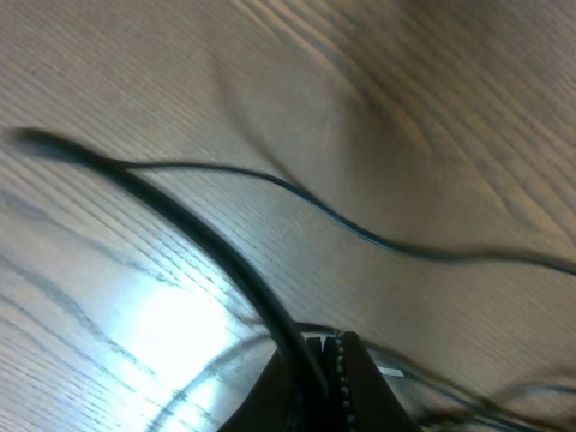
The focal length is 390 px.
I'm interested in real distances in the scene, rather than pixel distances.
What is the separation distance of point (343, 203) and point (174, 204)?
120 mm

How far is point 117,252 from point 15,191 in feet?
0.26

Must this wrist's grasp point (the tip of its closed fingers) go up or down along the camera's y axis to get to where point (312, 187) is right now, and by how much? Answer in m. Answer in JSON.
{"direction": "up", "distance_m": 0.054}

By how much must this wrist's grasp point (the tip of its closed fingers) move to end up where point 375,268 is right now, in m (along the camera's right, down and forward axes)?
(0.058, 0.005, 0.191)

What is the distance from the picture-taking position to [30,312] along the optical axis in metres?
0.29

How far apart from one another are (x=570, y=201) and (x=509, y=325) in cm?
10.7

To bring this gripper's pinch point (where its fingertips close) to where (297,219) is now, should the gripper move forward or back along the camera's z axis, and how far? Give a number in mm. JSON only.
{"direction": "forward", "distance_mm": 188}

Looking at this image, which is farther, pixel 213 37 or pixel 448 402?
pixel 448 402

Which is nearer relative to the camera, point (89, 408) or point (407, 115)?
point (407, 115)

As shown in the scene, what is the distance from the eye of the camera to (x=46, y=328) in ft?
0.96

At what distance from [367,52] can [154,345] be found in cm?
26.1

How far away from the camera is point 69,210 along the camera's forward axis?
11.18 inches

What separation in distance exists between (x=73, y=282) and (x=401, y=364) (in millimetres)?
248

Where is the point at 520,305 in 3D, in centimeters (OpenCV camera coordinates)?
(18.1, 7.0, 28.8)

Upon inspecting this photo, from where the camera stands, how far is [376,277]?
0.941ft

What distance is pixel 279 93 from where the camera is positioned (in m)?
0.27

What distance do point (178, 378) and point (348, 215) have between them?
6.89 inches

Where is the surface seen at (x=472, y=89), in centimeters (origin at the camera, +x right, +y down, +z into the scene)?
(13.4, -9.2, 27.2)

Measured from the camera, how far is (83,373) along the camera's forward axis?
0.30 m

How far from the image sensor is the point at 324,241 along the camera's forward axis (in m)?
0.28

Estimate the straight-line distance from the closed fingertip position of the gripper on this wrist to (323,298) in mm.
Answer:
197

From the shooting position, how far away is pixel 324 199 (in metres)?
0.28

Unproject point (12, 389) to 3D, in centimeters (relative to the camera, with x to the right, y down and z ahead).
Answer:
(-19.8, 12.6, 29.8)

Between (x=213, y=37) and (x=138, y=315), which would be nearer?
(x=213, y=37)

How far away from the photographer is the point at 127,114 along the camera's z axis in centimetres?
27.7
